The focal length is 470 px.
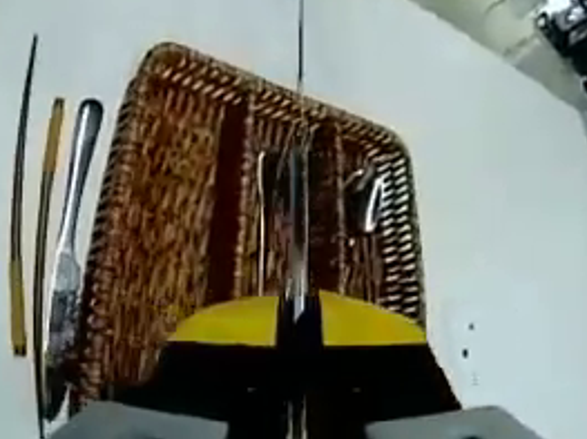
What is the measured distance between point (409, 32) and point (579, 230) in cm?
47.9

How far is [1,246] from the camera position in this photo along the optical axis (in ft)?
0.85

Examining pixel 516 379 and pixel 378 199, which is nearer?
pixel 378 199

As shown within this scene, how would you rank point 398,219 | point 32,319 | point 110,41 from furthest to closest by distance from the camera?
point 398,219
point 110,41
point 32,319

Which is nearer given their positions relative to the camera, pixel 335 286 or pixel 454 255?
pixel 335 286

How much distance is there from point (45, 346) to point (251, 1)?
38.1cm

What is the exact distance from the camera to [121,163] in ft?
0.91

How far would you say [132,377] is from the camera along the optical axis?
28.3cm

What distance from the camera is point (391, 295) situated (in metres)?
0.41

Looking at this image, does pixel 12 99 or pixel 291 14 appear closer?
pixel 12 99

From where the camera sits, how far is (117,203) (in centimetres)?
26.6

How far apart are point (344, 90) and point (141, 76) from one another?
0.835 feet

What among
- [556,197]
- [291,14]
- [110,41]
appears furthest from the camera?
[556,197]

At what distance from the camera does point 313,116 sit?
39.7cm

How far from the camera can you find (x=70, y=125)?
1.005 feet

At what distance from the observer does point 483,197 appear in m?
0.58

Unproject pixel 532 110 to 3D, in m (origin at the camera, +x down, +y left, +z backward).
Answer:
(-0.181, -0.448, -0.786)

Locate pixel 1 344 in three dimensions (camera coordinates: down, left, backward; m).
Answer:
(0.089, 0.174, -0.244)

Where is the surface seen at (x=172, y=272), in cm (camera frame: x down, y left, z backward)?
(4.0, 8.2, -32.1)

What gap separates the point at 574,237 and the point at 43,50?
81.5cm

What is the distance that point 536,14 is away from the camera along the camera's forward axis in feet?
12.37

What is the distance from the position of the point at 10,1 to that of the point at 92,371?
28.1cm

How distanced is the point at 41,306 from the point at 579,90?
15.205ft
